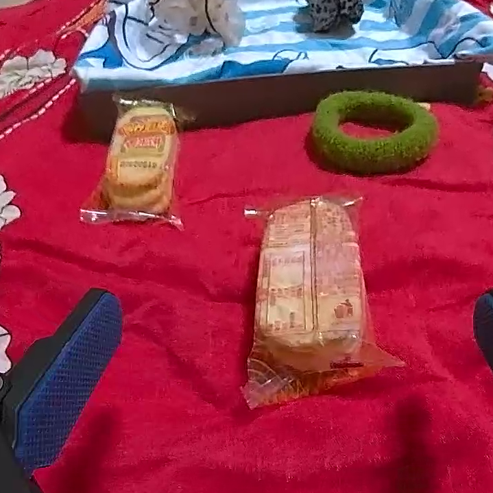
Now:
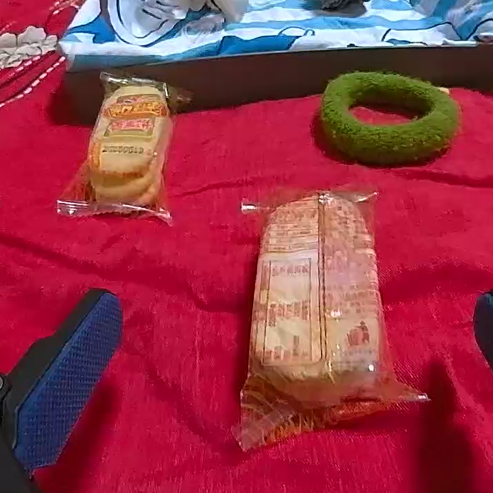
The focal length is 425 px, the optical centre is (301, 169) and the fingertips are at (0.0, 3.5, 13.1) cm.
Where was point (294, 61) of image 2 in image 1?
[288, 82]
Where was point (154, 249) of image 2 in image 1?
[168, 252]
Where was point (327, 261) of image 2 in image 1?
[317, 253]
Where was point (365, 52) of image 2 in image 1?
[352, 73]
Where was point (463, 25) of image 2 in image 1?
[443, 44]
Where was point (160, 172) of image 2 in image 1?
[171, 184]
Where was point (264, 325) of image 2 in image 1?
[266, 305]
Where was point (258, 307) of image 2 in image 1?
[260, 291]
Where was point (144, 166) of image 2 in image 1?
[157, 179]
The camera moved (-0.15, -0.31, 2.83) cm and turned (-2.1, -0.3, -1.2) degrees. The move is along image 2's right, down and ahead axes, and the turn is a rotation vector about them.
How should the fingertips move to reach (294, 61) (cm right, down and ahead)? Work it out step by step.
Same point in image 1: (288, 82)
Lens distortion: small
Without the rotation = (288, 82) rotated by (2.1, 0.3, 1.2) degrees = (292, 65)
Shift in y = 65 − 61 = 4 px, too small to triangulate
Estimated depth ≈ 25.2 cm
Right of the camera = (x − centre x) × depth ÷ focal length = (294 − 301) × 25.2 ÷ 425 = -0.4 cm
Down from the camera = (y − centre y) × depth ÷ focal length = (61 − 169) × 25.2 ÷ 425 = -6.4 cm
From the fingertips = (right, down, depth) − fingertips = (-0.4, -6.4, 25.2) − (0.0, 3.5, 13.1) = (-0.4, -9.9, 12.1) cm
Between the fingers? no
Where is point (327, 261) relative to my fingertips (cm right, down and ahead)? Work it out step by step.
Same point in image 1: (317, 253)
Lens distortion: small
Without the rotation = (317, 253) rotated by (2.1, 0.3, 1.2) degrees = (318, 237)
Shift in y = 237 − 261 = -24 px
Pixels from centre = 237 − 169 = 68 px
Depth = (focal length × move down − pixels from centre × move ahead) ÷ shift = (425 × (-0.31) − 68 × 2.83) ÷ (-24) = (-131.75 − 192.44) ÷ (-24) = -324.19 ÷ (-24) = 13.5 cm
Right of the camera = (x − centre x) × depth ÷ focal length = (327 − 301) × 13.5 ÷ 425 = 0.8 cm
Down from the camera = (y − centre y) × depth ÷ focal length = (261 − 169) × 13.5 ÷ 425 = 2.9 cm
From the fingertips = (right, down, depth) − fingertips = (0.8, 2.9, 13.5) − (0.0, 3.5, 13.1) = (0.8, -0.6, 0.4) cm
Between the fingers? maybe
